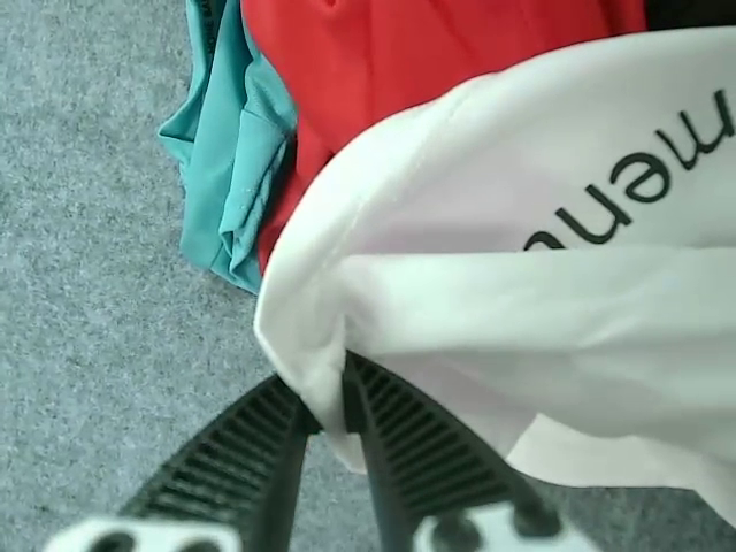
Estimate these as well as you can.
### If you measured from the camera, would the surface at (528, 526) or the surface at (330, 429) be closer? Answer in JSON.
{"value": "surface at (528, 526)"}

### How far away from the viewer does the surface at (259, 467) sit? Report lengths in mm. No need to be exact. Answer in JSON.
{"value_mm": 93}

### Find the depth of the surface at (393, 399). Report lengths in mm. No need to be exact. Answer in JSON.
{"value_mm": 109}

